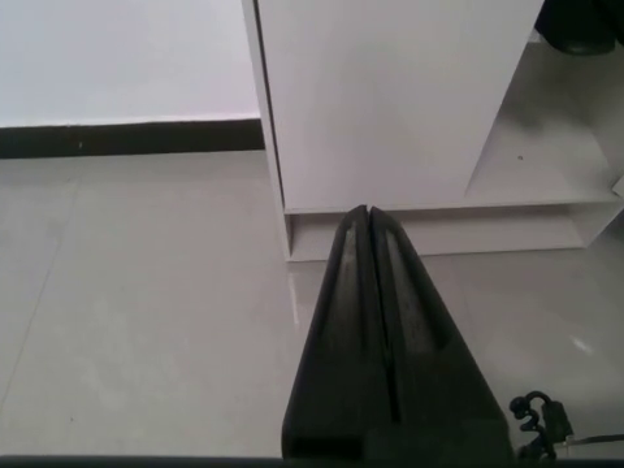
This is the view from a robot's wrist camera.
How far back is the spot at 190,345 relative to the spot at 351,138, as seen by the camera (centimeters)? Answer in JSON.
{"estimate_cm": 11.9}

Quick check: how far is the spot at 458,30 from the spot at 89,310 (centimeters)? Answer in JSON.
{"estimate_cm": 52.5}

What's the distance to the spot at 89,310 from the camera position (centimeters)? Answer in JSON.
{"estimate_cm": 55.2}

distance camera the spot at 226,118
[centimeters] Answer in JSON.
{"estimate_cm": 64.7}

